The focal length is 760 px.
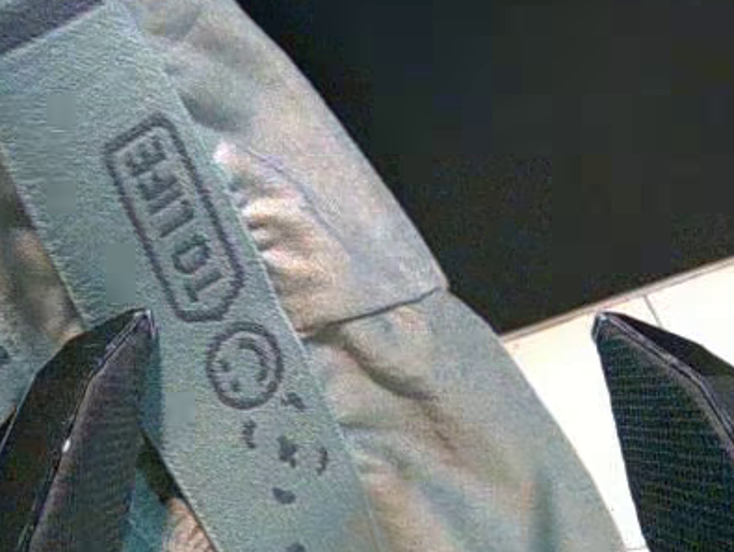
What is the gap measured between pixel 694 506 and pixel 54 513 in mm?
70

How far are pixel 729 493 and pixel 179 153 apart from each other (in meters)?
0.096

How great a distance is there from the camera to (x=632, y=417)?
0.355ft

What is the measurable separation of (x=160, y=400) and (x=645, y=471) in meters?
0.074

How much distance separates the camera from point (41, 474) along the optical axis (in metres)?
0.076

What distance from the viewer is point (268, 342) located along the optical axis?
14.0 cm

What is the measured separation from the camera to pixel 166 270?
0.128m

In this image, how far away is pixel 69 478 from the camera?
7.8 centimetres

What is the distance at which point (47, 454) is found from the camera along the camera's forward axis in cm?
7.8

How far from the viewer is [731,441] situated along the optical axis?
85mm

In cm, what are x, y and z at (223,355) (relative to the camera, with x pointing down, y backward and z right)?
(1.4, -13.4, -2.6)

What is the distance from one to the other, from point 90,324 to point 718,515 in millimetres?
92

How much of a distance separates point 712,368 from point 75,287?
9.4 cm

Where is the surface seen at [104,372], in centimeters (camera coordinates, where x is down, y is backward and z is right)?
(1.2, -9.1, -3.2)

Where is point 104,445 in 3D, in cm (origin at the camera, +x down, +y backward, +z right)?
(2.0, -8.8, -3.1)

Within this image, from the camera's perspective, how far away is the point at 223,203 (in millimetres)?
135

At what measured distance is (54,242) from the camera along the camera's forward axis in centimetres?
11.7
